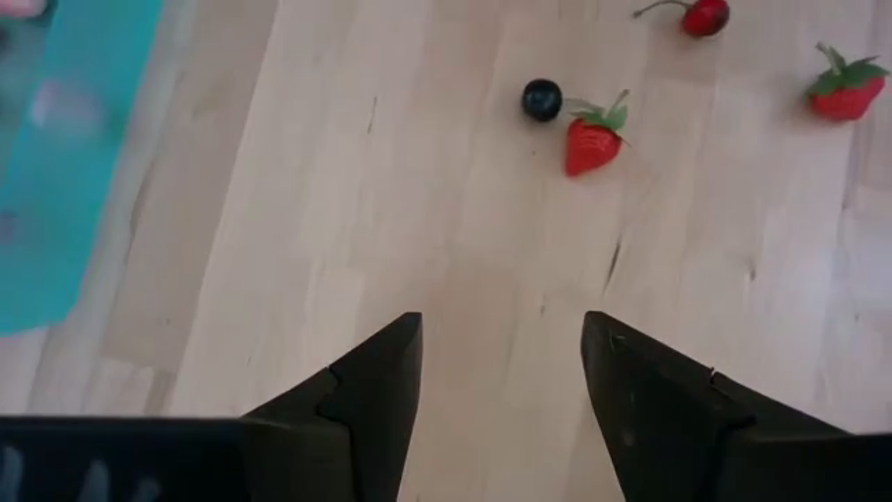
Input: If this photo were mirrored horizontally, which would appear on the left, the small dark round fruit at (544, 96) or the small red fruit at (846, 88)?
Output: The small red fruit
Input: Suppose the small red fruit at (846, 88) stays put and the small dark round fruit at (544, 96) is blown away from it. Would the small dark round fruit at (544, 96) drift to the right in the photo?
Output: No
